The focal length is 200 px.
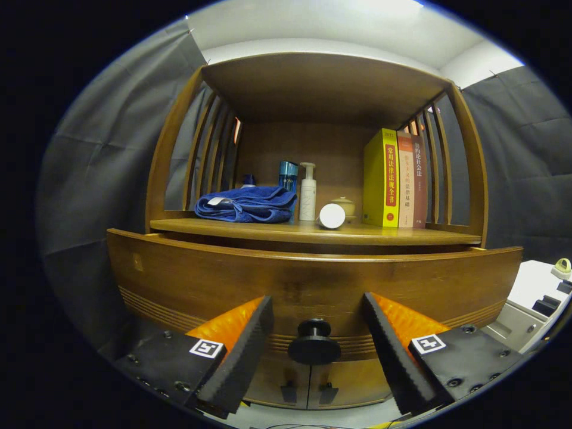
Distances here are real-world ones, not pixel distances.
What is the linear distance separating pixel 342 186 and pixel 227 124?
41.3cm

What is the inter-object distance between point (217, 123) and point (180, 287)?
479 millimetres

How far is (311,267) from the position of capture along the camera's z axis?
15.4cm

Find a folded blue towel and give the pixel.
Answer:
[246,204]

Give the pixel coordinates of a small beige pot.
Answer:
(344, 205)

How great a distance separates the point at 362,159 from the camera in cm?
56.0

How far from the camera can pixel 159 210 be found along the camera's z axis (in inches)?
11.39

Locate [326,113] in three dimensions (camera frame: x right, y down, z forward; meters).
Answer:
(0.112, -0.360, 0.519)

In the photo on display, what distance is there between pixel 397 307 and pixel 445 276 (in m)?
0.08

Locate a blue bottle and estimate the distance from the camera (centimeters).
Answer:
[288,176], 52.7 centimeters

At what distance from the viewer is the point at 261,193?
1.298 ft

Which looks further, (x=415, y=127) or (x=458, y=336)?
(x=415, y=127)

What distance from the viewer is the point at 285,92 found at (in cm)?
42.0

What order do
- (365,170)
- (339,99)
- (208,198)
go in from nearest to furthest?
1. (208,198)
2. (339,99)
3. (365,170)

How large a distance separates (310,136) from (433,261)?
1.846ft

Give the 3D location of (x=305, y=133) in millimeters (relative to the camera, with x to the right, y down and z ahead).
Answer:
(56, -304, 583)

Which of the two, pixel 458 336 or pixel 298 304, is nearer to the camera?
pixel 458 336

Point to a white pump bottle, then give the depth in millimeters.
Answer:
[307, 193], 541 millimeters

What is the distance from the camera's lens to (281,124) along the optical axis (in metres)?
0.59

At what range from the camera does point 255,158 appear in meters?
0.60

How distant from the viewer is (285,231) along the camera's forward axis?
240mm

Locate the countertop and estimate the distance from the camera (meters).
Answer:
[407, 236], 0.223 meters
